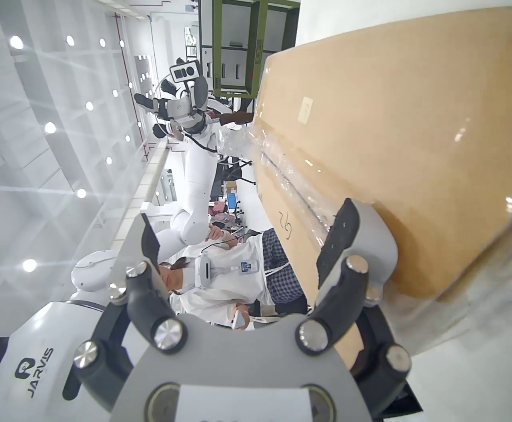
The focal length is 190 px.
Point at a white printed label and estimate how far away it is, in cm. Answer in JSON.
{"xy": [306, 106], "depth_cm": 15.7}
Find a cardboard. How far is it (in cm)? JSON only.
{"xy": [395, 116], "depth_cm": 8.1}
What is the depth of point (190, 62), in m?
0.42
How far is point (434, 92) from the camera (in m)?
0.07
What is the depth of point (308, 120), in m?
0.16
